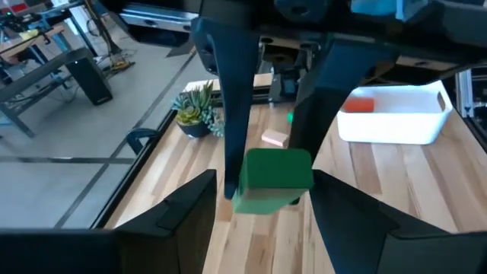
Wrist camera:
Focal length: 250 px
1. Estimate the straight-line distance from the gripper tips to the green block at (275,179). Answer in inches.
0.9 inches.
